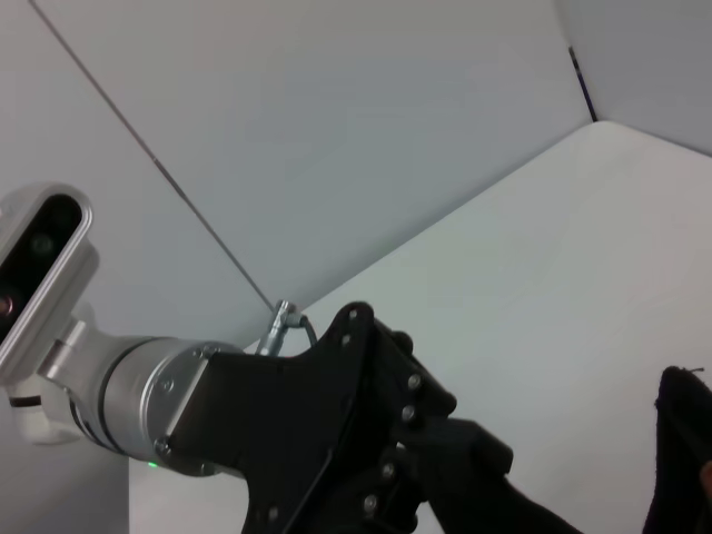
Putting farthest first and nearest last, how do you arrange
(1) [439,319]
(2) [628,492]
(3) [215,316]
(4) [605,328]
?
(3) [215,316] → (1) [439,319] → (4) [605,328] → (2) [628,492]

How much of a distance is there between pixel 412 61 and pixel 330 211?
0.172 m

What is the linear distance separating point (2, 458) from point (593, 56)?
744 millimetres

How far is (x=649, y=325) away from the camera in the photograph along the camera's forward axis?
484 mm

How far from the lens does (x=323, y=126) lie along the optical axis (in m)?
0.668

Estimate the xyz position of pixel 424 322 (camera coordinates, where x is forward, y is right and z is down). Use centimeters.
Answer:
(60.6, 5.4, 4.8)

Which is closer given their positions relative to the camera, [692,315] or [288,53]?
[692,315]

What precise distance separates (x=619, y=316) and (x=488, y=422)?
0.411 feet

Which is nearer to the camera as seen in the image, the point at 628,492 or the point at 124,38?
the point at 628,492

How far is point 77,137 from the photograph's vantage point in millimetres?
608

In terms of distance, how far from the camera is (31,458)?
0.731 metres

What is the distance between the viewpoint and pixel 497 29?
0.680 m

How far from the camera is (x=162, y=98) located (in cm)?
61.5

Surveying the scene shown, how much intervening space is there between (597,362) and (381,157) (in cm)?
32.2

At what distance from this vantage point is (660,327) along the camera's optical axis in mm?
478

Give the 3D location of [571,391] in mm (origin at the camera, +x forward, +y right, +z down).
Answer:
(472, 144, 85)

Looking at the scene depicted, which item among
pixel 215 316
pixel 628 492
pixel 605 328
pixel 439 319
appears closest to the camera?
pixel 628 492

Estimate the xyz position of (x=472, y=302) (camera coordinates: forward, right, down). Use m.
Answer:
(0.595, 0.096, 0.030)

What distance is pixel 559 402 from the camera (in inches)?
18.51

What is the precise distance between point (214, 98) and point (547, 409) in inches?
15.81

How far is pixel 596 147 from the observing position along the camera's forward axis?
2.266 ft

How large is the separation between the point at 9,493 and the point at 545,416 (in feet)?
1.955

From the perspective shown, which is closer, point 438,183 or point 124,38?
point 124,38
